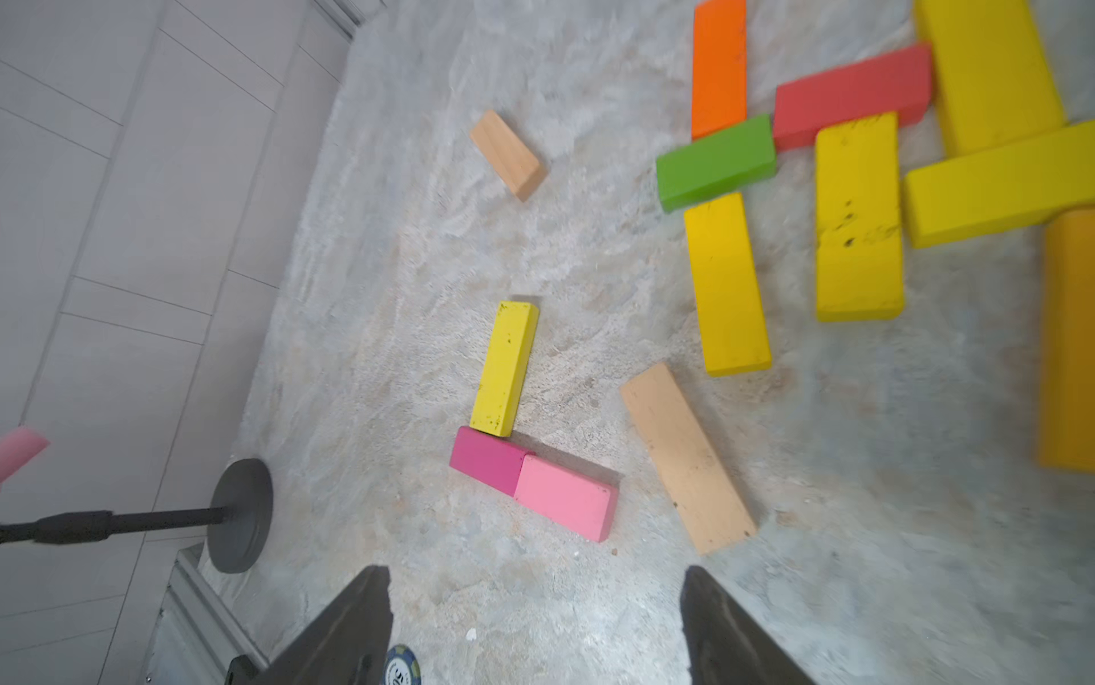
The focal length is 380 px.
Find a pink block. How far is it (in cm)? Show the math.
Position in the image: (564, 495)
Edge pixels: (519, 479), (612, 517)
Size in pixels = sqrt((612 - 519)^2 + (517 - 479)^2) = 100 px
Real size: about 6.2 cm
Distance from the camera = focal length * real size / size in pixels = 380 * 6.2 / 100 = 23.6 cm
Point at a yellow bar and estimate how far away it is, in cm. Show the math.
Position in the image: (720, 253)
Edge pixels: (710, 201), (740, 372)
Size in pixels = sqrt((740 - 710)^2 + (372 - 201)^2) = 174 px
Real size: about 9.1 cm
Distance from the camera = focal length * real size / size in pixels = 380 * 9.1 / 174 = 19.9 cm
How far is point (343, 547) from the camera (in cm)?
35.0
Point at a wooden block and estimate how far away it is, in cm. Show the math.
Position in the image: (861, 279)
Edge pixels: (856, 120), (860, 319)
Size in pixels = sqrt((860 - 856)^2 + (319 - 120)^2) = 199 px
Real size: about 9.3 cm
Distance from the camera = focal length * real size / size in pixels = 380 * 9.3 / 199 = 17.8 cm
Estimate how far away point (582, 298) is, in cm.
26.7
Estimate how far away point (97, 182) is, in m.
0.425
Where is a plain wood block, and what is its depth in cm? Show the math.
Position in the image: (720, 524)
Edge pixels: (659, 475), (712, 446)
Size in pixels = sqrt((712 - 659)^2 + (475 - 446)^2) = 60 px
Real size: about 3.0 cm
Distance from the camera = focal length * real size / size in pixels = 380 * 3.0 / 60 = 19.0 cm
